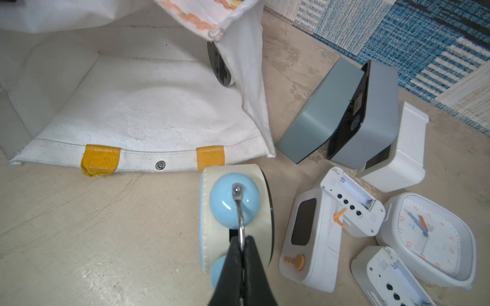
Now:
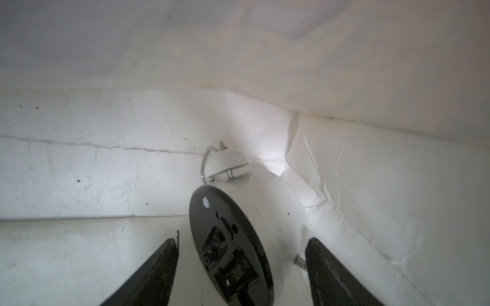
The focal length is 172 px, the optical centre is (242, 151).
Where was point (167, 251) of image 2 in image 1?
on the gripper
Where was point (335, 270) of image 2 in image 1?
on the gripper
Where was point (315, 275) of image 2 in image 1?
on the gripper
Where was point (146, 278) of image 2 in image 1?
on the gripper
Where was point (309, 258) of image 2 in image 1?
on the gripper
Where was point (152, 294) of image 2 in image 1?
on the gripper
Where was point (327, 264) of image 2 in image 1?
on the gripper
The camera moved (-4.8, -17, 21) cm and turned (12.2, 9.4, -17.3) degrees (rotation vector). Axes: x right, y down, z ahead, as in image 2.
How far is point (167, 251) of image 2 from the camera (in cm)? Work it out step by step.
In image 1: it moves with the camera, so can't triangulate
Depth ≈ 8.3 cm
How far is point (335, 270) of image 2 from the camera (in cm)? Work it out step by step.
In image 1: it moves with the camera, so can't triangulate
Depth ≈ 7.0 cm
